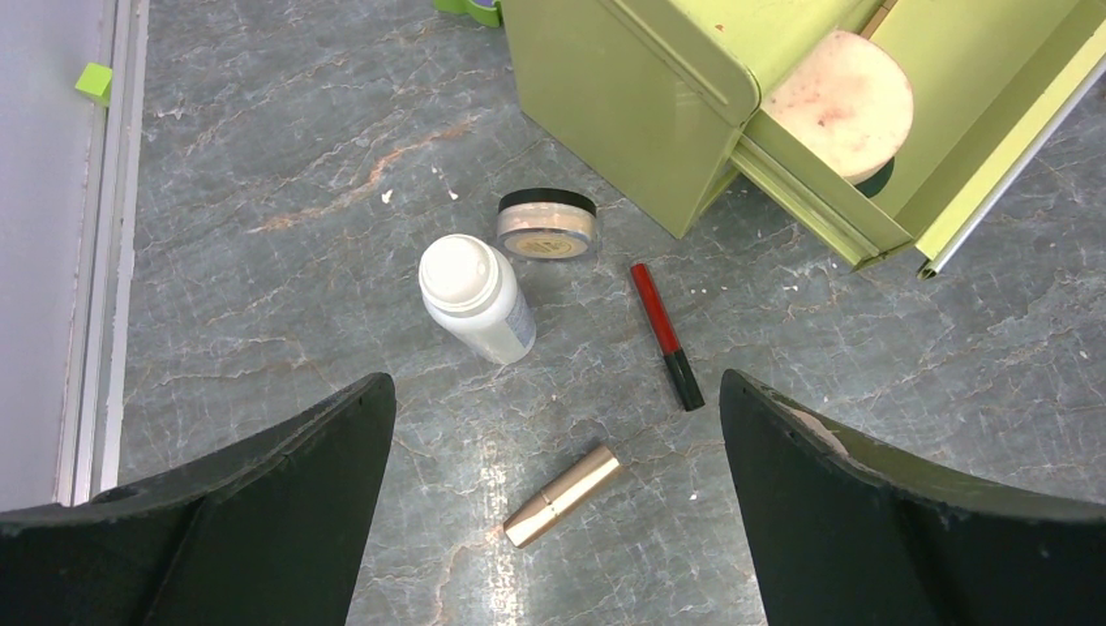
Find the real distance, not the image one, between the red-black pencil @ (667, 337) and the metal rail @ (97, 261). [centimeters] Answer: Approximately 43.2 centimeters
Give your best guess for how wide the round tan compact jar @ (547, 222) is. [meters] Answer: Approximately 0.061 meters
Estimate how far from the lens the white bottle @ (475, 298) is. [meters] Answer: Approximately 0.234 meters
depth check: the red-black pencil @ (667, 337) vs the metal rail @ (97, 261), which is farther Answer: The metal rail
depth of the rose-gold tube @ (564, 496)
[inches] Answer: Approximately 13.3 inches
